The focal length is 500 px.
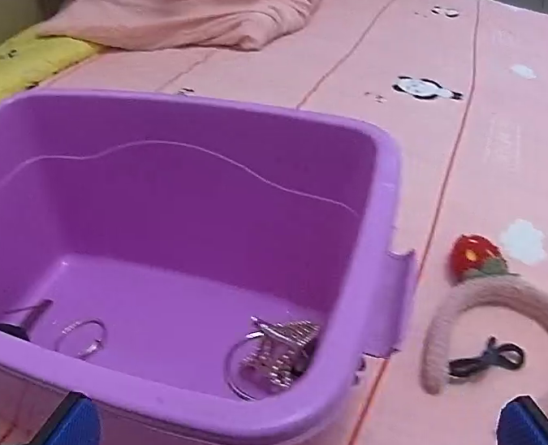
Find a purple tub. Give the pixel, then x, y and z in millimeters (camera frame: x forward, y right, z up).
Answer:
(386, 170), at (302, 69, 32)

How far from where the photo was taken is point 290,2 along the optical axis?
1.061 meters

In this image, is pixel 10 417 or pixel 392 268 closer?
pixel 392 268

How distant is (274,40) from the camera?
3.372 feet

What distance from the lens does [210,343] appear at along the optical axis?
0.426m

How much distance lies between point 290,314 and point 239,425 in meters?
0.282

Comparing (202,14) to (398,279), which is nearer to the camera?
(398,279)

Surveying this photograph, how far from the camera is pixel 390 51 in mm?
983

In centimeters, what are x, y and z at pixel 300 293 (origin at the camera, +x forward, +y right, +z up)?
(44.4, 2.4, -6.4)

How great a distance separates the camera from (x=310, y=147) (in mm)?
368

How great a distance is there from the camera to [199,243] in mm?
455

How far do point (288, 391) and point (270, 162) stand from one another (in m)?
0.234

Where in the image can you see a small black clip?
(487, 361)

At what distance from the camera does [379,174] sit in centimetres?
29.8

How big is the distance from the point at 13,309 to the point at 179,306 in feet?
0.565

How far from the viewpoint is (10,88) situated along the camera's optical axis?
853 millimetres

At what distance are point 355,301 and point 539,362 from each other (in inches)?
11.10

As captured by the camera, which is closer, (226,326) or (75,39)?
(226,326)

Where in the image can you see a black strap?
(15, 331)

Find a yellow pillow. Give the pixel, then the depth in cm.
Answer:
[0,81], 84.5 cm

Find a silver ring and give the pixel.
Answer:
[85, 339]

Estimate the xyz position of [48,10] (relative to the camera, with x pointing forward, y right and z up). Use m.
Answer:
(1.109, -0.583, 0.553)
